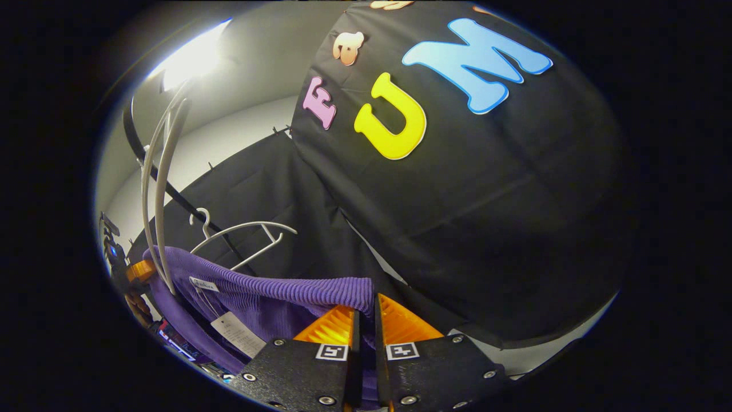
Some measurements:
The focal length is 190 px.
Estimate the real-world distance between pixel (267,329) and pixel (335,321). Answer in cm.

11.1 cm

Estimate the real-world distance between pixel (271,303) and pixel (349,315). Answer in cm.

9.5 cm

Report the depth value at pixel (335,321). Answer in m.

0.085 m

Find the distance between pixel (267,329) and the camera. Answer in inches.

4.9 in

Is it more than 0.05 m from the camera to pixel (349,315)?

Yes

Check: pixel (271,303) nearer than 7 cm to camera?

No

